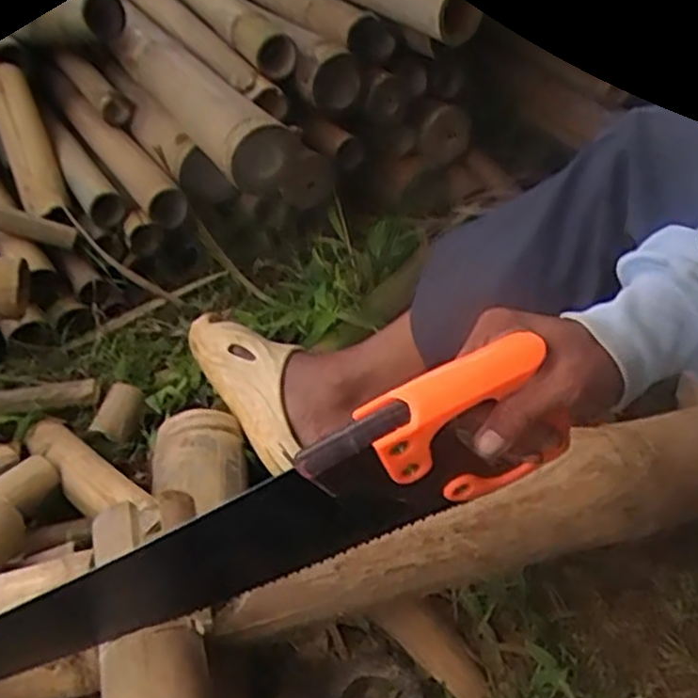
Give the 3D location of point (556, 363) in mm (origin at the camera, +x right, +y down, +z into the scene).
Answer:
(111, 8, 403)

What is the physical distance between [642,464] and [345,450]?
11.63 inches

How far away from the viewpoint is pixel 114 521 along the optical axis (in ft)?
1.64

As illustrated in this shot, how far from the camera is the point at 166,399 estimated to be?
0.83 meters

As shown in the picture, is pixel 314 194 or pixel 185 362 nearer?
pixel 185 362

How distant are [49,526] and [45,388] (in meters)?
0.19

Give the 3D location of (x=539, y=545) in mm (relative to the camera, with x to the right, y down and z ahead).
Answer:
(143, 147, 568)

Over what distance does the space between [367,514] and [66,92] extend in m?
0.94

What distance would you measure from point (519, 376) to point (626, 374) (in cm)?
6.4

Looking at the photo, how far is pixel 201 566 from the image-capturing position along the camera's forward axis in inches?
16.87

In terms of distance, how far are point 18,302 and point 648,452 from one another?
2.061ft

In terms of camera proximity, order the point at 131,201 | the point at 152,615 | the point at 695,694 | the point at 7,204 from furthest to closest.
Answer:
the point at 7,204
the point at 131,201
the point at 695,694
the point at 152,615

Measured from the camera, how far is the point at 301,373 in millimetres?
751

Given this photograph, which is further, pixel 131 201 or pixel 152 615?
pixel 131 201

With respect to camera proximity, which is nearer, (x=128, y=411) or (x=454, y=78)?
(x=128, y=411)

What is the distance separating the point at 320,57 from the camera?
3.143 ft

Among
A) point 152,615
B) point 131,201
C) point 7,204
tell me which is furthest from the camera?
point 7,204

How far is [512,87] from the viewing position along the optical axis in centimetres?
113.6

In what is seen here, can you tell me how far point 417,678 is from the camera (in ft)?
1.93

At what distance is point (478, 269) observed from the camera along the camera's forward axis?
697 mm

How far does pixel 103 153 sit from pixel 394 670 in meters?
0.77

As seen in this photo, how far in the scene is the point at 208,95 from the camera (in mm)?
841

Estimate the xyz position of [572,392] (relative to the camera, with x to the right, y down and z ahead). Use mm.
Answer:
(118, 23, 398)
